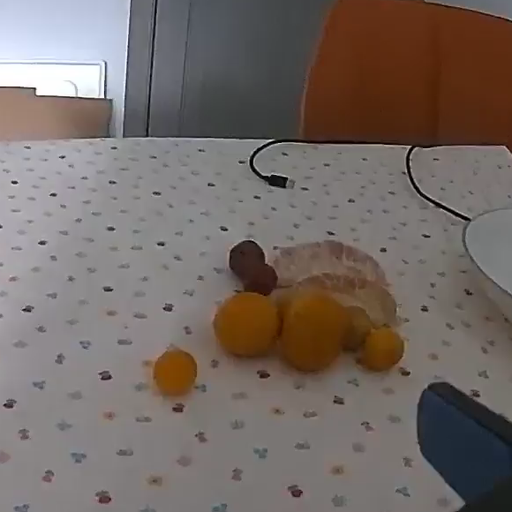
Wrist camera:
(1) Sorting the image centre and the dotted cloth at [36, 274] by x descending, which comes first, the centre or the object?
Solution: the centre
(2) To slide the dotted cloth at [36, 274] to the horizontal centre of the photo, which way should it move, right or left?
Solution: right
